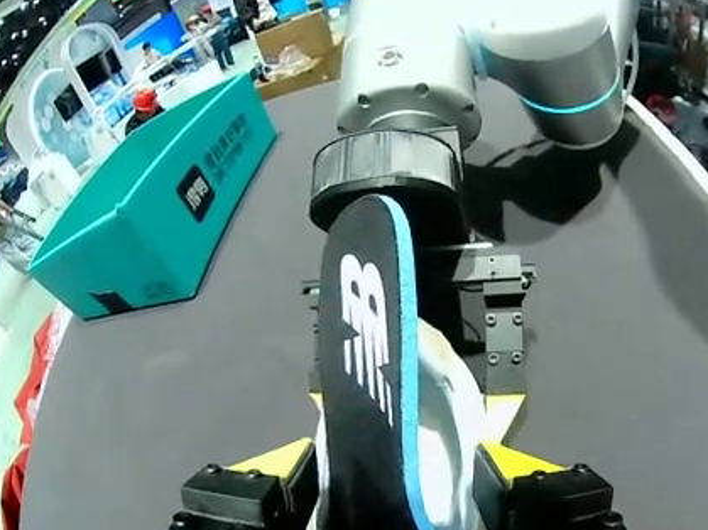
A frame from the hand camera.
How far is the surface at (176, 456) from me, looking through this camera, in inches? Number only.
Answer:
10.1
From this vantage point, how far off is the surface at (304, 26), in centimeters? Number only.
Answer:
230.9
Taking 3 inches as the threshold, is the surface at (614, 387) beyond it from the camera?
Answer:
Yes
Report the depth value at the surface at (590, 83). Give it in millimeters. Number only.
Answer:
195
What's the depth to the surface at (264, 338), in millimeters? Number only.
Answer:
312
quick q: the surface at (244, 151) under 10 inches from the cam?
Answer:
No
